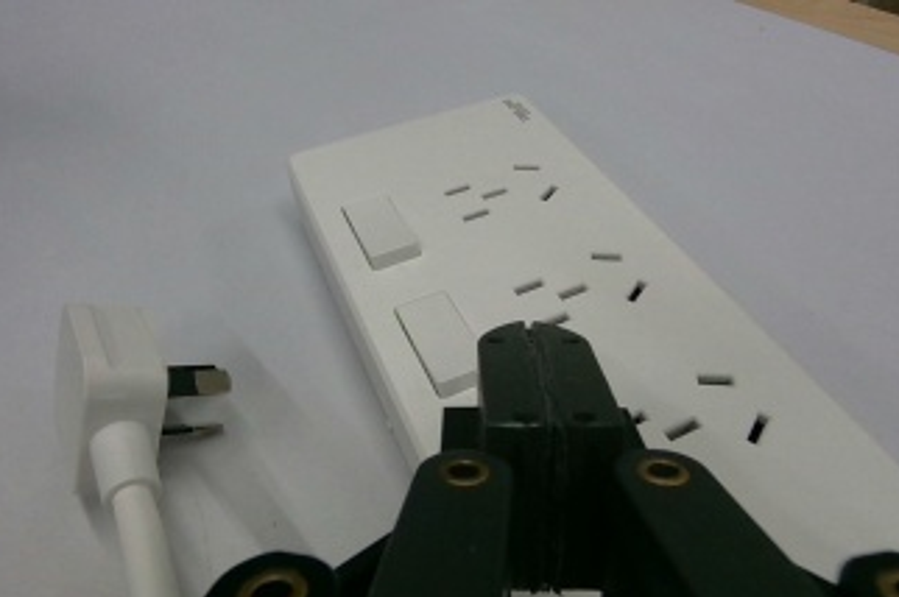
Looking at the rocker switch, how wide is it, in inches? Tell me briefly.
roughly 0.5 inches
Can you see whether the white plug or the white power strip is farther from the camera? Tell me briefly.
The farther one is the white power strip.
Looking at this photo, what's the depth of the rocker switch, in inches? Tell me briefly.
I'd estimate 5.6 inches.
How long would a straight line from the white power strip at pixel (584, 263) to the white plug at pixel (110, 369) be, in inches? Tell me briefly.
Just about 4.4 inches.
